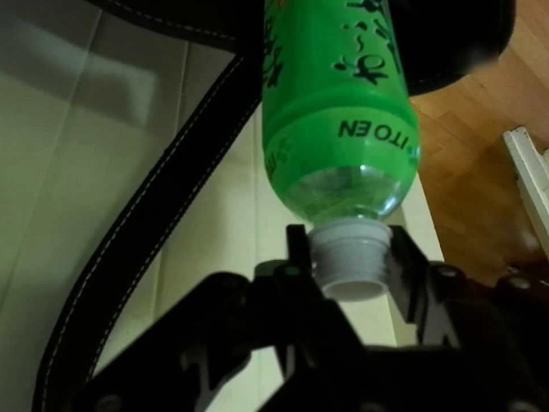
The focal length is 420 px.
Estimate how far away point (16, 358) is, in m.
0.21
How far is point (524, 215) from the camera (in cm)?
181.1
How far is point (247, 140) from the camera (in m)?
0.43
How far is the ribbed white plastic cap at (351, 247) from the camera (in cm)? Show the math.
Physical size ≈ 3.0 cm
Opposite edges: (350, 218), (353, 301)
Size in the image = √((353 − 350)² + (301 − 218)²) = 83 px
Depth = focal length × physical size ÷ size in the image = 420 × 3.0 ÷ 83 = 15.2 cm
